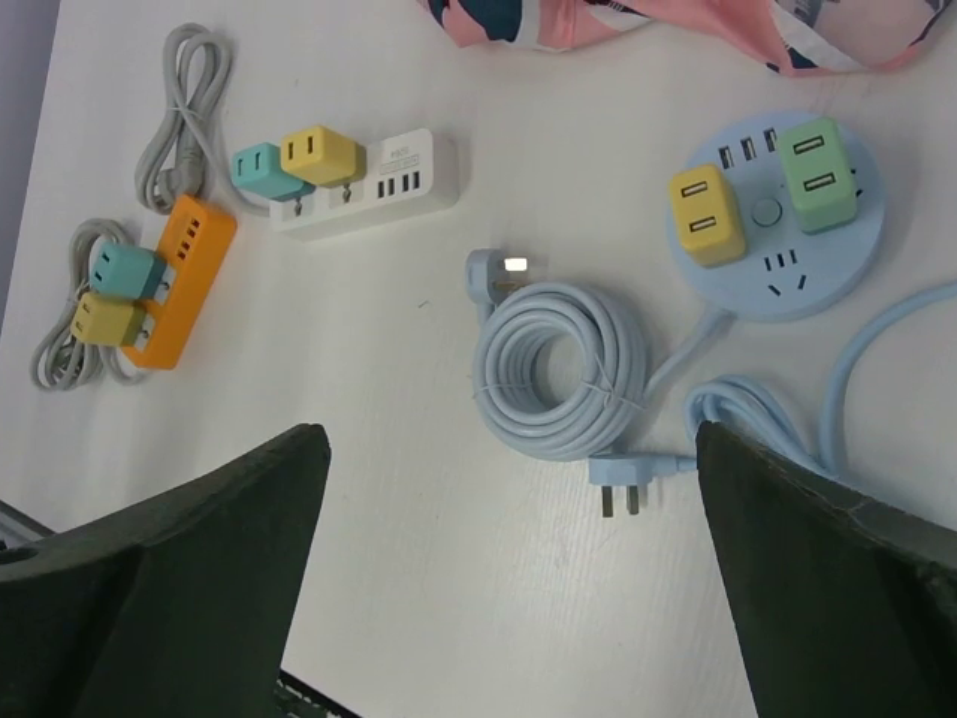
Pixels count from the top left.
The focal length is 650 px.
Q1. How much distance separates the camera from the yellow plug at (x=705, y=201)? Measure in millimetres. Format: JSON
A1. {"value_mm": 305}

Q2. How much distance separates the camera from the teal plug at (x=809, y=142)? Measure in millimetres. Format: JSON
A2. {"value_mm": 284}

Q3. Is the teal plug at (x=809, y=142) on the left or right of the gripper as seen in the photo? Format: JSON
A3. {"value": "right"}

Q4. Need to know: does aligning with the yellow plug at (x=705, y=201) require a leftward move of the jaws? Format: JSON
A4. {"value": false}

